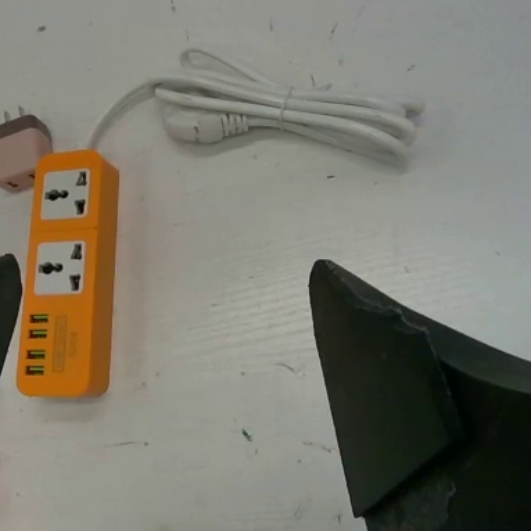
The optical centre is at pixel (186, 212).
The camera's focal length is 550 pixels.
Locate the orange power strip relative to the gripper fingertips. Express the answer as x, y, z in mm on the camera axes x right, y down, z forward.
Answer: [-67, 74, 175]
